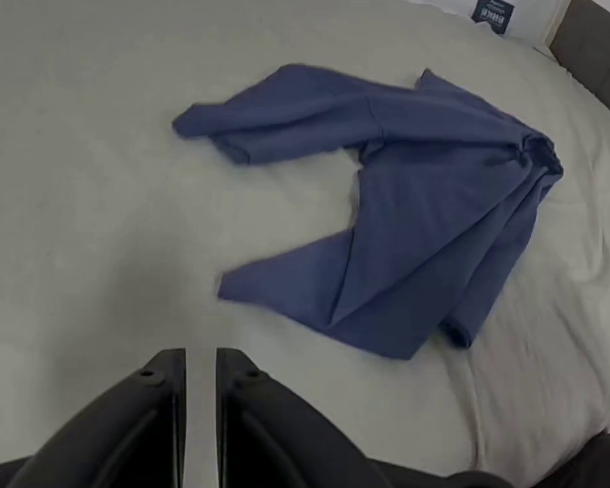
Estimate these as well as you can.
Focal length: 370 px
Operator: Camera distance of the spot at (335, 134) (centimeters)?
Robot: 35.3 cm
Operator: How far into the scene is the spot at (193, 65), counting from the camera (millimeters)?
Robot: 378 mm
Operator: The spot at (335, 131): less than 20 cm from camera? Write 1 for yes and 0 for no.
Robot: 0
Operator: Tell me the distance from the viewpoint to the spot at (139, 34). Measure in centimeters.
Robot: 39.0 cm
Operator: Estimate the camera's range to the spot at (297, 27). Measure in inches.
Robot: 20.6 in
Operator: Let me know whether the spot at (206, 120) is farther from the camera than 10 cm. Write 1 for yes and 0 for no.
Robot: 1
